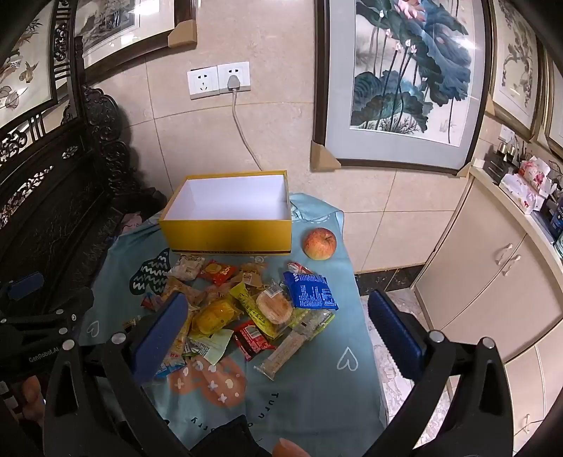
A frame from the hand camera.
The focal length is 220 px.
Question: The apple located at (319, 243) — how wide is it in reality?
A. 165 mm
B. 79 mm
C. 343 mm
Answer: B

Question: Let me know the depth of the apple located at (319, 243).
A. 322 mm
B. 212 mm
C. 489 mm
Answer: C

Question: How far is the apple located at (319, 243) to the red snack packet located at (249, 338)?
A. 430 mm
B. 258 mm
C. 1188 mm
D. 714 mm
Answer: B

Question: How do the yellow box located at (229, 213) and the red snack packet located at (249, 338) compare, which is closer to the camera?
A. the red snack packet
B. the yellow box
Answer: A

